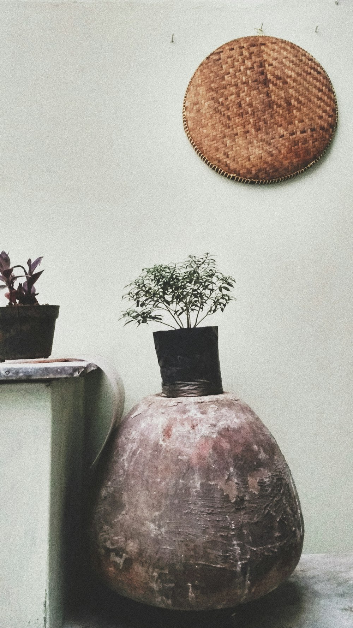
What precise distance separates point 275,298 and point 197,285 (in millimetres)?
417

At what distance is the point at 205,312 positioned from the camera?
152 cm

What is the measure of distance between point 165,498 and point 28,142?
4.20 feet

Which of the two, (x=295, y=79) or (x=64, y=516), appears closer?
(x=64, y=516)

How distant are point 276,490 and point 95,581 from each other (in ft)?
2.11

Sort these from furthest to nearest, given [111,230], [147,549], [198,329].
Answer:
[111,230]
[198,329]
[147,549]

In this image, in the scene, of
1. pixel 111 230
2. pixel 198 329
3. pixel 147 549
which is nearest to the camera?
pixel 147 549

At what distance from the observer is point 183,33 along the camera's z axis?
1604 millimetres

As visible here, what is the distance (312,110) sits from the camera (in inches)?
61.7

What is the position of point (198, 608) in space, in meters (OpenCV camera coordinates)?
(0.05, 0.66, 0.98)

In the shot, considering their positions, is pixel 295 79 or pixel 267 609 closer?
pixel 267 609

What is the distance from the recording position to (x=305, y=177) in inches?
62.6

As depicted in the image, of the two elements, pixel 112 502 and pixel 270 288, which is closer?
pixel 112 502

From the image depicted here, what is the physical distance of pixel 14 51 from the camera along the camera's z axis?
158 cm

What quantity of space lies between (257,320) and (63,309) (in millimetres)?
683

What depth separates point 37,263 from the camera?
127 cm

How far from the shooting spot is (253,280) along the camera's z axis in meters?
1.57

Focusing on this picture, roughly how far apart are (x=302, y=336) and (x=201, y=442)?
2.20 ft

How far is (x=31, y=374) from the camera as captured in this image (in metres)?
0.97

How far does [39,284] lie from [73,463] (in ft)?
2.03

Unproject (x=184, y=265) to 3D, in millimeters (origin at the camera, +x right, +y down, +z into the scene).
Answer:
(29, -169, 1505)

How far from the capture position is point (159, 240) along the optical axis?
61.2 inches

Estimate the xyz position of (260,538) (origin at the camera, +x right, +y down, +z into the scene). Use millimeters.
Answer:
(195, 521, 1012)
